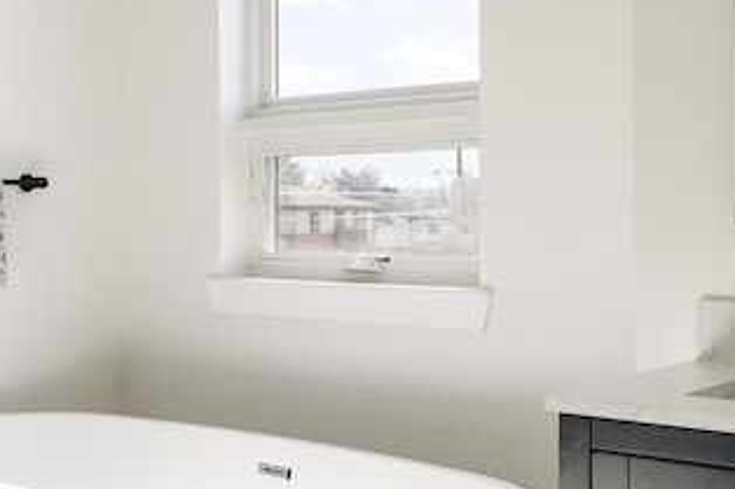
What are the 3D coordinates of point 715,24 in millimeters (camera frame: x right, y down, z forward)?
(667, -426, 2331)

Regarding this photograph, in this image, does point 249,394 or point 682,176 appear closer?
point 682,176

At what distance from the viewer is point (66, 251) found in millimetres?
3499

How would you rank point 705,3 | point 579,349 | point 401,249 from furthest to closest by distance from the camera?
1. point 401,249
2. point 579,349
3. point 705,3

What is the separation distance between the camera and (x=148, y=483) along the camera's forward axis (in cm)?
306

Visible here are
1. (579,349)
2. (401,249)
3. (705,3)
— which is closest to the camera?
(705,3)

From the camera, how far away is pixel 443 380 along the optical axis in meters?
2.99

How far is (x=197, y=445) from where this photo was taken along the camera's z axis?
9.88 ft

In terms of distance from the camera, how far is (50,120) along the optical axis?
3.44 meters

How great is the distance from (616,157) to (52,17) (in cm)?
177

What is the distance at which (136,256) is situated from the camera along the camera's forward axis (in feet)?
11.9

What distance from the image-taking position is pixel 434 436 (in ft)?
9.90

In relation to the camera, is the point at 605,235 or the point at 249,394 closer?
the point at 605,235

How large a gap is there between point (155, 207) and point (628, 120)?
61.5 inches

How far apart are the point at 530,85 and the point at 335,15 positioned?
0.82m

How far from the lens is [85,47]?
356cm

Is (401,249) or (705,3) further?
(401,249)

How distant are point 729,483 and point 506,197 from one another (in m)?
1.29

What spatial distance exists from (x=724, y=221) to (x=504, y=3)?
840mm

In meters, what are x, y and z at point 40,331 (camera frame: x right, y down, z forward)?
(-0.99, 0.26, 3.42)

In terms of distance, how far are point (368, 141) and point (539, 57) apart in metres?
0.63

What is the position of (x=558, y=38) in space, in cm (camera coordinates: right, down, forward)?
(44, -48, 277)

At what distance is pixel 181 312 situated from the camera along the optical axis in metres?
3.53
